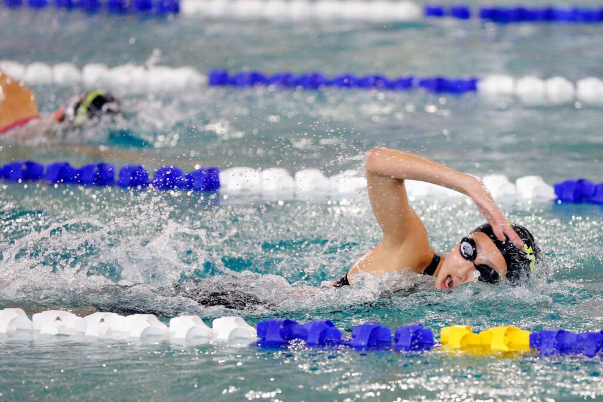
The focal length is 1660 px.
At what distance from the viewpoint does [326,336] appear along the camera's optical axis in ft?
17.3

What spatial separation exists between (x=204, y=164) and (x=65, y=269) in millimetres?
3160

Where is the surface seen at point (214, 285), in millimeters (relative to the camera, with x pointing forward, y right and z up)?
(6102, -319, -311)

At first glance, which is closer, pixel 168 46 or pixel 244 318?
pixel 244 318

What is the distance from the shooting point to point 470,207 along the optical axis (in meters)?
8.51

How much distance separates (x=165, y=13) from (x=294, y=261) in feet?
35.1

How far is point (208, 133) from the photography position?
35.5ft

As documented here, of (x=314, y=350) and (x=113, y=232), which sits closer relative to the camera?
(x=314, y=350)

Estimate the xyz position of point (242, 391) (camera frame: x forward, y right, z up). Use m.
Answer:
(4.60, -0.16, -0.53)

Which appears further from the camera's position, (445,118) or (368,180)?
(445,118)

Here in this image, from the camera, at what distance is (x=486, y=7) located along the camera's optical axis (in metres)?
17.1

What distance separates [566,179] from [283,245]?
7.98 ft

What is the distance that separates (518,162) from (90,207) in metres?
2.85

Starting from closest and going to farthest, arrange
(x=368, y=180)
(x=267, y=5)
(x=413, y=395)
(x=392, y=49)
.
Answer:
(x=413, y=395), (x=368, y=180), (x=392, y=49), (x=267, y=5)

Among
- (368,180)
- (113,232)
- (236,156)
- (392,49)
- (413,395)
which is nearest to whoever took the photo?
(413,395)

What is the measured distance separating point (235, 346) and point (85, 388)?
0.76 meters

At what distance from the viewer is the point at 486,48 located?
15.0m

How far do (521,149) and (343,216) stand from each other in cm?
254

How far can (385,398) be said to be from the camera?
4488 millimetres

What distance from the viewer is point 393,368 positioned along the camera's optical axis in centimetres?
489

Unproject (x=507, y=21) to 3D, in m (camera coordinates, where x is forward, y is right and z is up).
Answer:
(16.66, 2.07, 1.80)

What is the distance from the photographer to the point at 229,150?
401 inches

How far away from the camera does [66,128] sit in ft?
33.8
